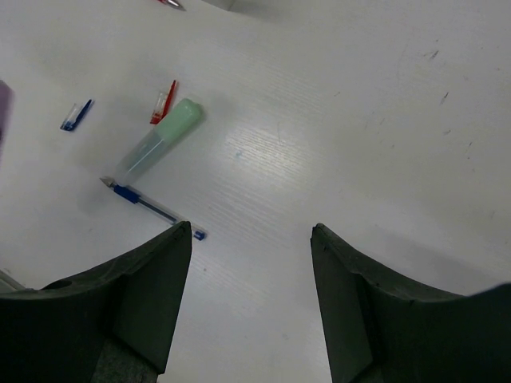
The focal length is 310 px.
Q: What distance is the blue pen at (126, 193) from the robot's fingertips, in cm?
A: The gap from the gripper tips to the blue pen at (126, 193) is around 22.9 cm.
